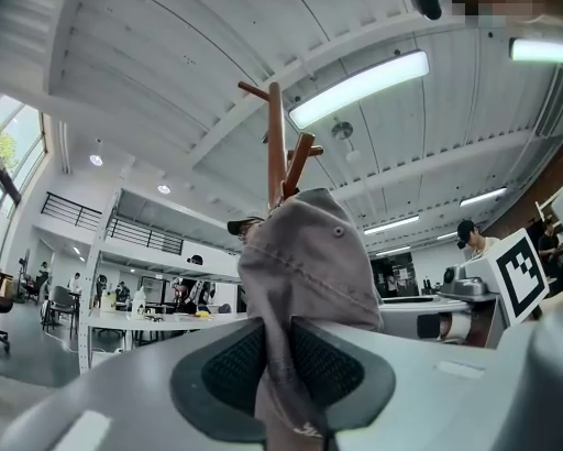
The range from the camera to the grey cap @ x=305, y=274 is 11.5 cm.
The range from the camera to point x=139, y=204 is 102.5 cm.
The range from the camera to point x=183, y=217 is 126.9 cm.
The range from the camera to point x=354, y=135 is 177.0 cm.
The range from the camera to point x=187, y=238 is 168.6 cm.
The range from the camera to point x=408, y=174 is 209.9 cm.
